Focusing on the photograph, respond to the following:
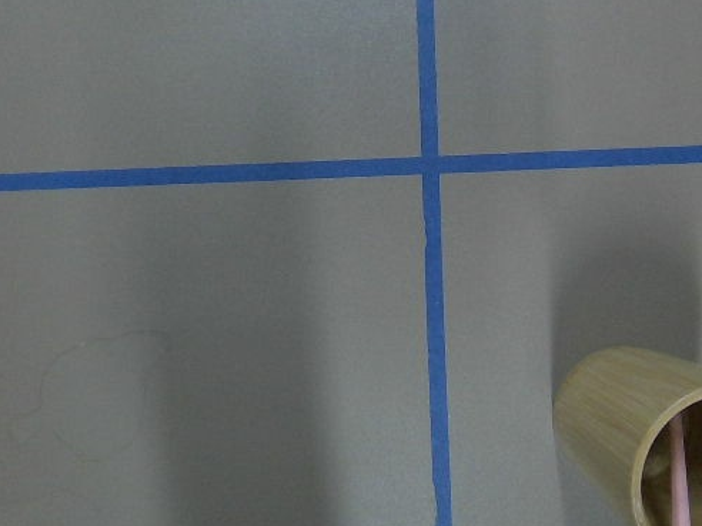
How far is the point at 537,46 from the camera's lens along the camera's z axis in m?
0.36

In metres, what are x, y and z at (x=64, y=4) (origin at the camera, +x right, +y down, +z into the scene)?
(-0.164, -0.148, 0.385)

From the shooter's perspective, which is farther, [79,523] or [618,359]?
[79,523]

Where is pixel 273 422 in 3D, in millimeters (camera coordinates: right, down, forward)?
(-44, 90, 377)

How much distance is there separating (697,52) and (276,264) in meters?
0.27

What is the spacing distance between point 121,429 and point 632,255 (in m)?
0.30

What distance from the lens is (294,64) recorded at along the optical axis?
0.38 meters

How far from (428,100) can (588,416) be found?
0.19m

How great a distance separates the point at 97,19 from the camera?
0.38 m

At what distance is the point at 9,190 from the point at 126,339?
0.359 ft

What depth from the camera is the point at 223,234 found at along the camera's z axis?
38.0cm

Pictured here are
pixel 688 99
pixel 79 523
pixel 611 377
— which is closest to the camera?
pixel 611 377

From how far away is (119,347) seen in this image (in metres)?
0.38

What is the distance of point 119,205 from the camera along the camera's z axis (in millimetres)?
384

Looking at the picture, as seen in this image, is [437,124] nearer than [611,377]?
No

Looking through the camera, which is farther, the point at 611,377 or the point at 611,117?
the point at 611,117

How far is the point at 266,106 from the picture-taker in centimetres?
37.7

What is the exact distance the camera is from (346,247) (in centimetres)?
37.4

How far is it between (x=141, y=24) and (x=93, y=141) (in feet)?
0.24

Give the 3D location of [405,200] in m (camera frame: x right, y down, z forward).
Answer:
(0.031, -0.036, 0.372)

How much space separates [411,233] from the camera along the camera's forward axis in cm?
37.2

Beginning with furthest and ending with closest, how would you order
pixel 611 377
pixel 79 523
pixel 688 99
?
pixel 79 523, pixel 688 99, pixel 611 377

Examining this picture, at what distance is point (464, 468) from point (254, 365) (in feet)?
0.43
